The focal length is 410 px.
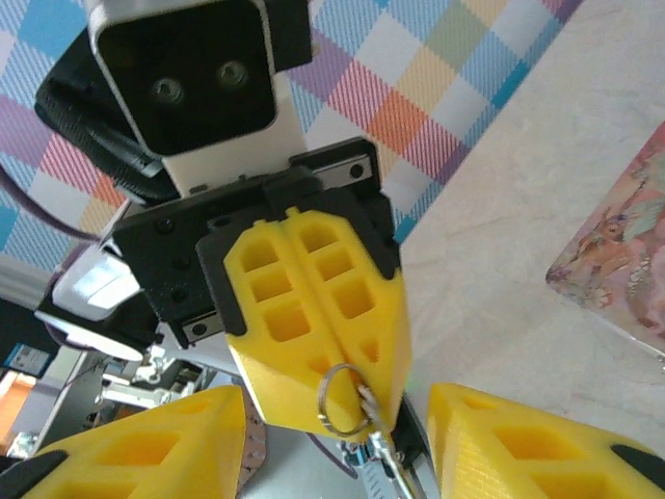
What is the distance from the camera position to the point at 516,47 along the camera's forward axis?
28.89 inches

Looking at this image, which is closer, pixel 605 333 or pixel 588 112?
pixel 605 333

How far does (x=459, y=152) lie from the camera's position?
0.797m

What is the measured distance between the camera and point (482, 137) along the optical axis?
2.319 feet

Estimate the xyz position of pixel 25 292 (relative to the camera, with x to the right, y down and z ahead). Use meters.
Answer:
(-0.575, 0.079, 0.770)

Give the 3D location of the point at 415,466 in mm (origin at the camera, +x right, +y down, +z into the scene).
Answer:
(110, 270, 508)

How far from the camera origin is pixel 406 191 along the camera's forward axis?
81.1cm

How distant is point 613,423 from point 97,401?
108.0 centimetres

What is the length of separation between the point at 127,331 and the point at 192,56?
416mm

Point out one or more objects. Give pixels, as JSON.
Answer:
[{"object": "thin grey metal key", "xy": [379, 450]}]

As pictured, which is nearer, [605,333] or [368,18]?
[605,333]

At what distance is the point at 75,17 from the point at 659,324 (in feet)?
2.500

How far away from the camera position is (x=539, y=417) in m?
0.073

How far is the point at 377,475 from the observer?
55.1 centimetres

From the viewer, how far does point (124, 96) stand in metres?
0.104

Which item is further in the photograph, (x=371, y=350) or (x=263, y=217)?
(x=263, y=217)

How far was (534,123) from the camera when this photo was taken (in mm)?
611

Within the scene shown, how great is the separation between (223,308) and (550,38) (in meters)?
0.865
